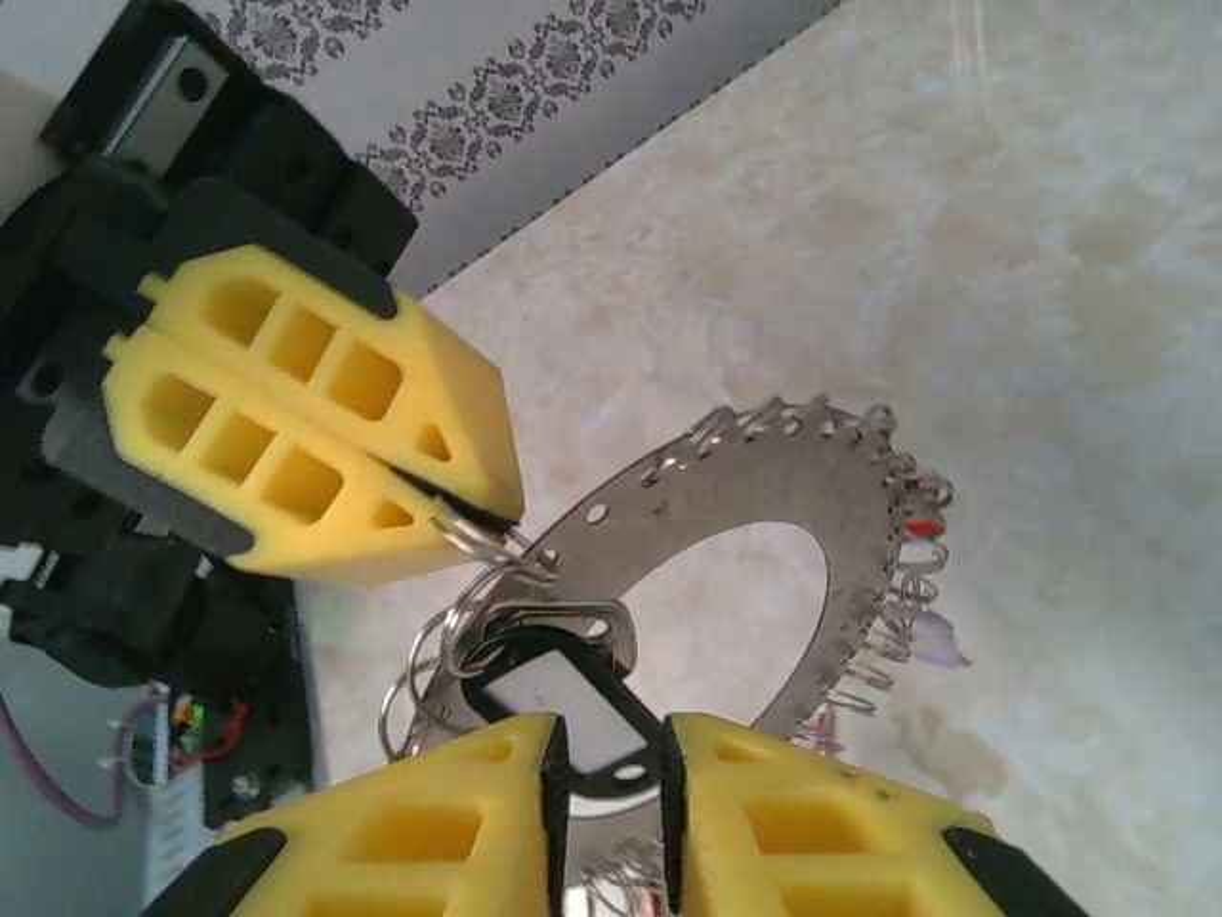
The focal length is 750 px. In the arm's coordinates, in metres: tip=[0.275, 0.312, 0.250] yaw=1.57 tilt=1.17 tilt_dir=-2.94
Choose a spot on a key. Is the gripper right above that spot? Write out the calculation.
Key: at (550, 694)
Where the gripper would land: below the picture
Error right in the picture ≈ -0.028 m
Error up in the picture ≈ 0.024 m
Picture right, in the arm's axes = (cos(yaw), sin(yaw)) = (cos(1.57), sin(1.57)) = (0.001, 1.000)
Picture up, in the arm's axes = (-sin(yaw), cos(yaw)) = (-1.000, 0.001)
Move = error right × picture right + error up × picture up = -0.028 × (0.001, 1.000) + 0.024 × (-1.000, 0.001) = (-0.024, -0.028) m
New position = tip + move = (0.275, 0.312) + (-0.024, -0.028) = (0.251, 0.284) m
Length of the move = √((-0.024)² + (-0.028)²) = 0.037 m
Lined up (within 0.02 m)? 0.037 ≥ 0.02, so no
